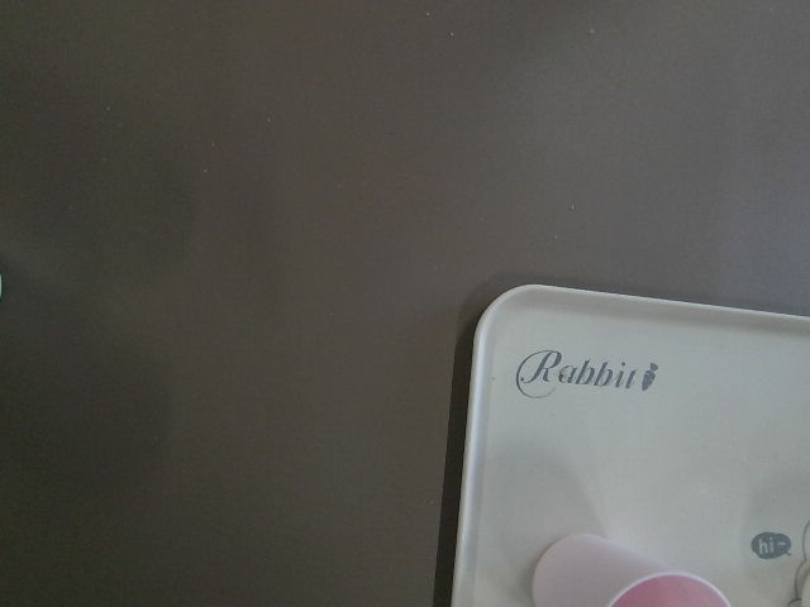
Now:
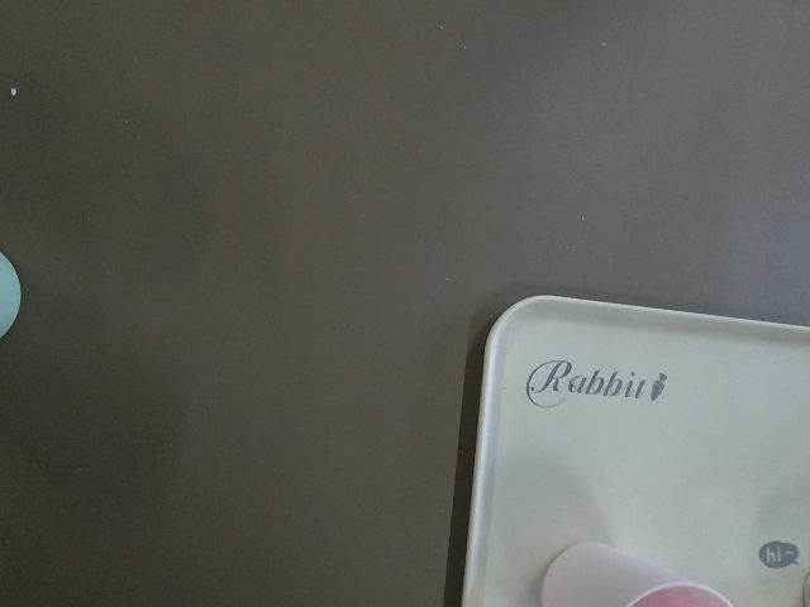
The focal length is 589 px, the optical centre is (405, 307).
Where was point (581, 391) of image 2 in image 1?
[571, 381]
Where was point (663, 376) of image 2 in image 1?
[654, 366]
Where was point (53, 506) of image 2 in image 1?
[36, 499]
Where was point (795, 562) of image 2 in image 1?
[787, 552]
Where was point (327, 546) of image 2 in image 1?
[314, 539]
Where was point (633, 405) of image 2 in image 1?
[624, 395]
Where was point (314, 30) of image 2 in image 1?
[300, 17]
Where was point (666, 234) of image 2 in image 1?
[656, 223]
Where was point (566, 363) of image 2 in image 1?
[556, 353]
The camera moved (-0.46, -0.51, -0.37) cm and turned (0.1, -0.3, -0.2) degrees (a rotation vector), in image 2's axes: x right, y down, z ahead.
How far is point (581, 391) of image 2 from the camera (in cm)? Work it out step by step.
In image 1: (571, 381)
Lens distortion: small
Corrected for the turn = (571, 381) rotated by (-0.1, 0.3, 0.2) degrees = (574, 383)
Shift in y = 383 − 391 = -8 px, too small to triangulate
Depth ≈ 34.2 cm
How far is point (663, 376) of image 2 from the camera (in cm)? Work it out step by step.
In image 1: (654, 366)
Lens distortion: small
Corrected for the turn = (654, 366) rotated by (-0.1, 0.3, 0.2) degrees = (657, 368)
Shift in y = 368 − 376 = -8 px, too small to triangulate
Depth ≈ 35.2 cm
